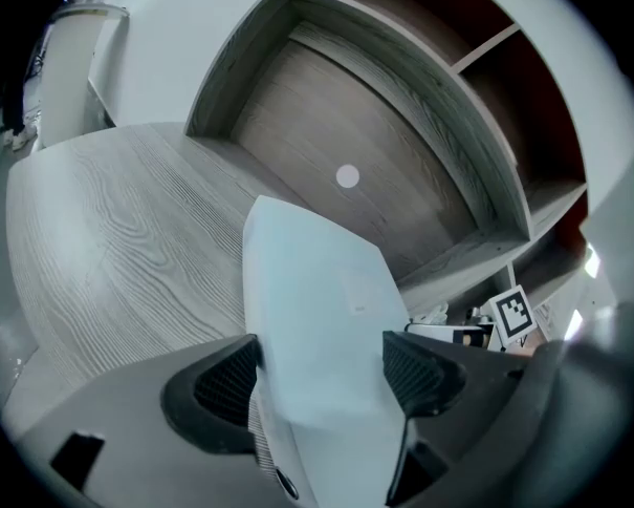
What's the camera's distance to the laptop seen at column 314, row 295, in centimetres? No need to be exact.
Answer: approximately 10cm
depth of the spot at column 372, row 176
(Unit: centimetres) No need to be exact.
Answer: approximately 31cm
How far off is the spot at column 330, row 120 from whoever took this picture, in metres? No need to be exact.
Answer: approximately 0.27m
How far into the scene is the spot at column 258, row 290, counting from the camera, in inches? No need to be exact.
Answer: approximately 4in
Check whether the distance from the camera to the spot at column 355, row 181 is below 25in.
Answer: yep
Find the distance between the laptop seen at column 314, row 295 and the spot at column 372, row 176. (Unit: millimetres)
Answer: approximately 310mm
